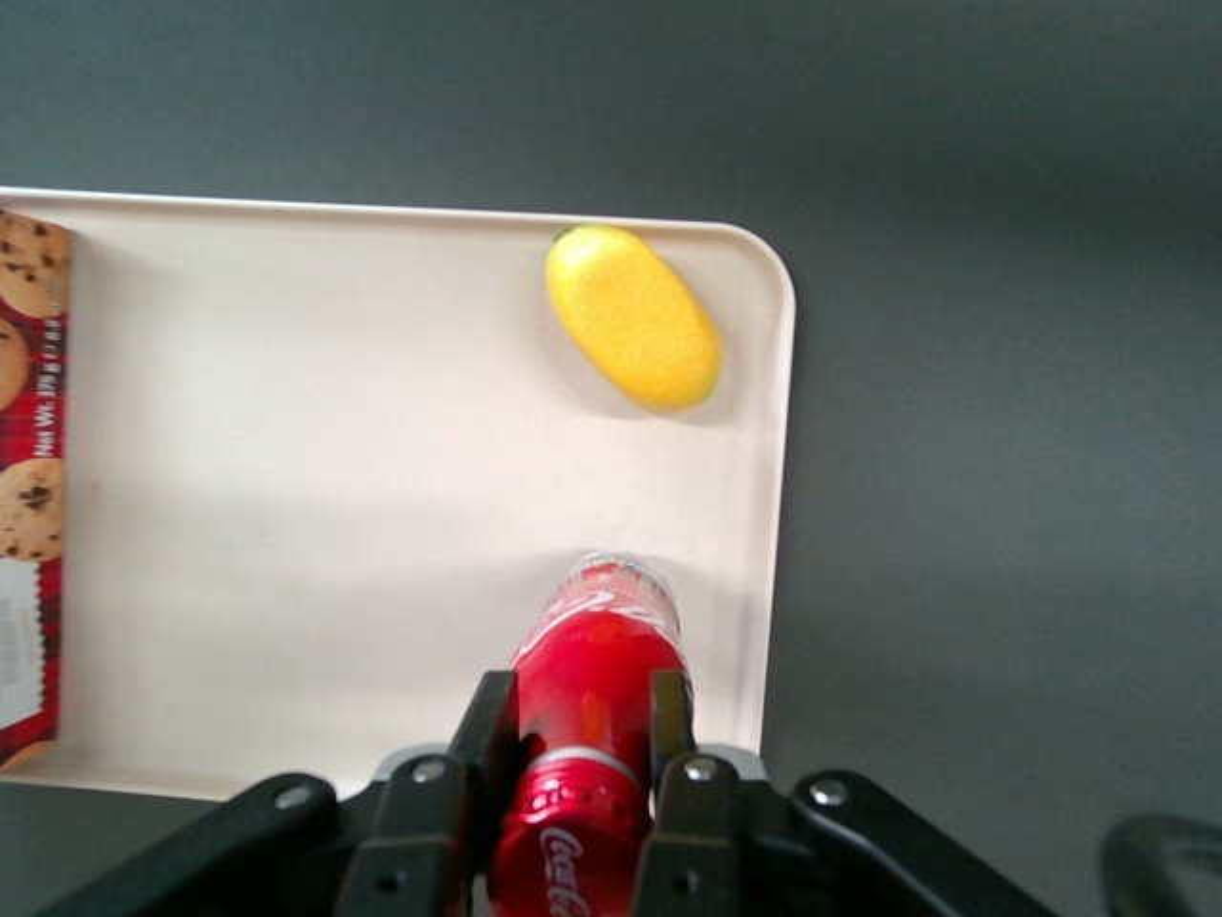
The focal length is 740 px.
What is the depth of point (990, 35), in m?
0.304
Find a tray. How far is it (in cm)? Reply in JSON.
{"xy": [350, 449], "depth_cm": 32.6}
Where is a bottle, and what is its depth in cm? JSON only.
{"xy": [575, 826], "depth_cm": 11.1}
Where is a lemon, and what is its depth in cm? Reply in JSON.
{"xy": [625, 306], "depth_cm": 27.3}
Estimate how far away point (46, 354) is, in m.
0.316
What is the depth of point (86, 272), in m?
0.324
